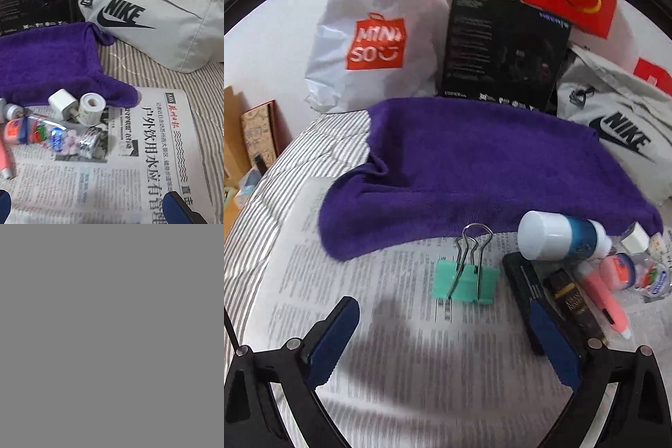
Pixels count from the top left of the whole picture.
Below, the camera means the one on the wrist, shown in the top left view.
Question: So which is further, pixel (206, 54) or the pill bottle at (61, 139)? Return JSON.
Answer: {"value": "pixel (206, 54)"}

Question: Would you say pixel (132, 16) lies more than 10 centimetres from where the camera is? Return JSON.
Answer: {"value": true}

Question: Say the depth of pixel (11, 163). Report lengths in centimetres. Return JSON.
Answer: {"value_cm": 18.0}

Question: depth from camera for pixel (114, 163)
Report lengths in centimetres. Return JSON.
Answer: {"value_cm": 18.9}

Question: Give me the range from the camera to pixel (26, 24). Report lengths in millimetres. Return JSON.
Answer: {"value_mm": 407}

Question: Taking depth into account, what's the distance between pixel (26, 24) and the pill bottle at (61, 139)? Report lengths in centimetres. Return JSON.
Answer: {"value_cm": 39.9}

